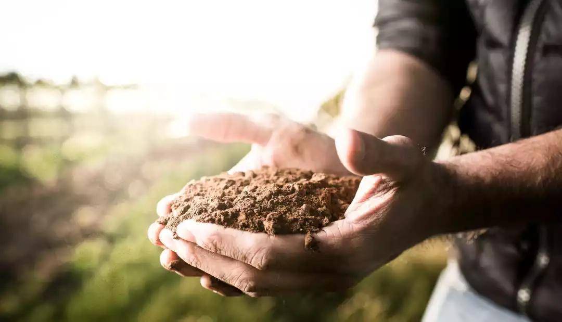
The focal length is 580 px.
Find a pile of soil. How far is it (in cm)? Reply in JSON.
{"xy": [266, 201], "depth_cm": 39.1}
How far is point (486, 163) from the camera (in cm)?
39.5
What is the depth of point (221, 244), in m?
0.357
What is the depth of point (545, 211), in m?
0.417
